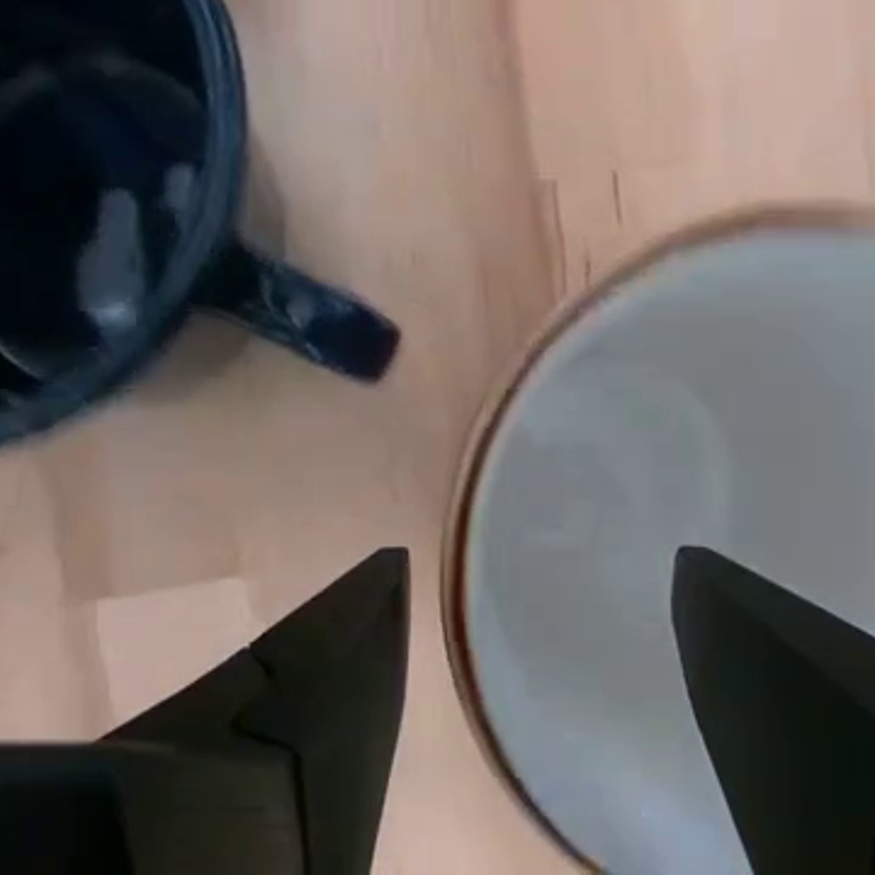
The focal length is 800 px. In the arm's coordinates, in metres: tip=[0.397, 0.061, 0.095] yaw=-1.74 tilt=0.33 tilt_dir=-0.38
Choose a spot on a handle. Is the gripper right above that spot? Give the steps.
Handle: pixel (268, 295)
Where the gripper would land: (495, 495)
Offset right in the picture: about -0.046 m
Offset up in the picture: about 0.042 m
Picture right, in the arm's axes = (cos(yaw), sin(yaw)) = (cos(-1.74), sin(-1.74)) = (-0.168, -0.986)
Picture up, in the arm's axes = (-sin(yaw), cos(yaw)) = (0.986, -0.168)
Move = offset right * picture right + offset up * picture up = -0.046 * (-0.168, -0.986) + 0.042 * (0.986, -0.168) = (0.049, 0.038) m
Target = tip + move = (0.397, 0.061) + (0.049, 0.038) = (0.446, 0.099) m
Distance to move = sqrt(0.049^2 + 0.038^2) = 0.062 m
Lined up (within 0.02 m)? 0.062 >= 0.02, so no
